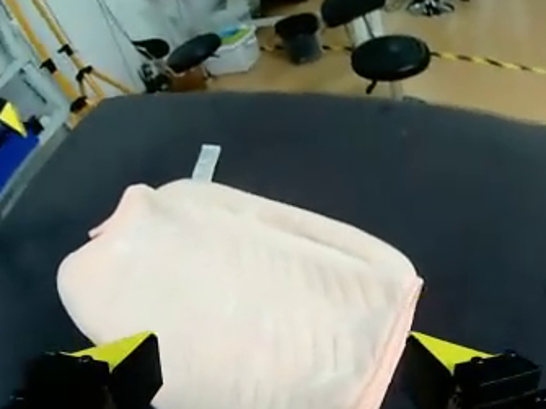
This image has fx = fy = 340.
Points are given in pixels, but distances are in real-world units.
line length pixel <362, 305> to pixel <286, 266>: 0.080 m.
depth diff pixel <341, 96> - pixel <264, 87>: -1.461 m.
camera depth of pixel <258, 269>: 0.288 m.
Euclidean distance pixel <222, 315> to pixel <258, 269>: 0.050 m.
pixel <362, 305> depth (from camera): 0.225 m.
